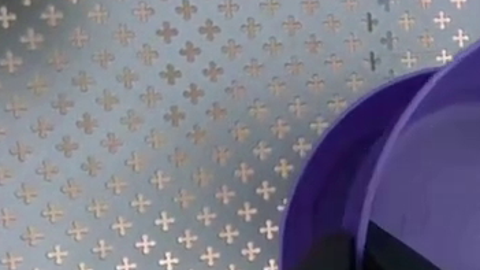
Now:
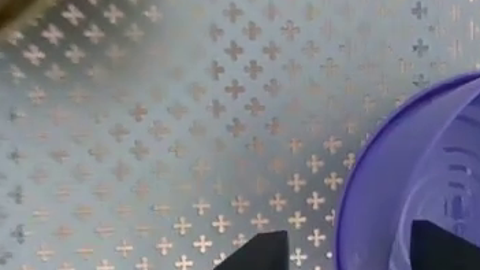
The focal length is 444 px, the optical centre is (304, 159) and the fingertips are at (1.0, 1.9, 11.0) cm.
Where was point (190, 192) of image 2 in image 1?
[128, 189]
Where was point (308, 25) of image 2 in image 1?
[247, 1]
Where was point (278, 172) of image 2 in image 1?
[223, 162]
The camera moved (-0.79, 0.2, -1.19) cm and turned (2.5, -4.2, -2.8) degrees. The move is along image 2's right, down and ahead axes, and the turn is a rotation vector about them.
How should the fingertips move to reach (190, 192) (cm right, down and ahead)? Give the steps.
Match in image 1: (128, 189)
Lens distortion: small
Corrected for the turn = (128, 189) rotated by (-2.5, 4.2, 2.8) degrees = (162, 200)
Parallax in x = 162 − 190 = -28 px
Pixels from centre = 162 − 304 = -142 px
Depth = (focal length × move right − pixels from centre × move ahead) / parallax = (444 × (-0.79) − (-142) × (-1.19)) / (-28) = (-350.76 − 168.98) / (-28) = -519.74 / (-28) = 18.6 cm
Right of the camera = (x − centre x) × depth / focal length = (190 − 304) × 18.6 / 444 = -4.8 cm
Down from the camera = (y − centre y) × depth / focal length = (192 − 159) × 18.6 / 444 = 1.4 cm
Offset = (right, down, depth) − fingertips = (-4.8, 1.4, 18.6) − (1.0, 1.9, 11.0) = (-5.8, -0.5, 7.6) cm
Between the fingers? no
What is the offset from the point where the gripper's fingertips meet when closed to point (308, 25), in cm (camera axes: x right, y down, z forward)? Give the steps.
Match in image 1: (247, 1)
Lens distortion: small
Corrected for the turn = (247, 1) rotated by (-2.5, 4.2, 2.8) degrees = (288, 22)
Parallax in x = 288 − 308 = -20 px
Pixels from centre = 288 − 304 = -16 px
Depth = (focal length × move right − pixels from centre × move ahead) / parallax = (444 × (-0.79) − (-16) × (-1.19)) / (-20) = (-350.76 − 19.04) / (-20) = -369.8 / (-20) = 18.5 cm
Right of the camera = (x − centre x) × depth / focal length = (308 − 304) × 18.5 / 444 = 0.2 cm
Down from the camera = (y − centre y) × depth / focal length = (25 − 159) × 18.5 / 444 = -5.6 cm
Offset = (right, down, depth) − fingertips = (0.2, -5.6, 18.5) − (1.0, 1.9, 11.0) = (-0.8, -7.5, 7.5) cm
Between the fingers? no
